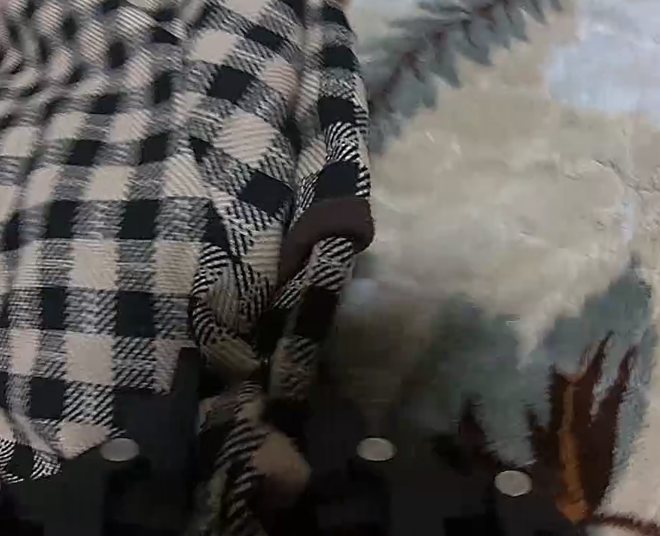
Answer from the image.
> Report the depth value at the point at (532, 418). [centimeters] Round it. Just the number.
11
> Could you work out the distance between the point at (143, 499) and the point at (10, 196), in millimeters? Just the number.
125
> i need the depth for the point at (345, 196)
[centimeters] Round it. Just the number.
11
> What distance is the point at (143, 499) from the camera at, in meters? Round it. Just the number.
0.06
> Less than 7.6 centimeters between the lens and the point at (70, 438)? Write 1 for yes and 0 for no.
0
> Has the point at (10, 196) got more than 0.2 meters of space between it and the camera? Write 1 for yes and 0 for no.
0
